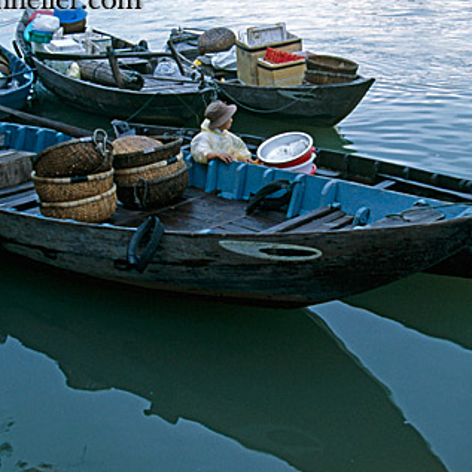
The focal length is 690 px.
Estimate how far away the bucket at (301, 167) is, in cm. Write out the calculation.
Edge pixels: (288, 170), (315, 153)
True span ~ 34.4 cm
Span in the image = sqrt((315 - 288)**2 + (170 - 153)**2) = 32 px
Distance = focal length * true span / span in the image = 690 * 34.4 / 32 = 741.8 cm
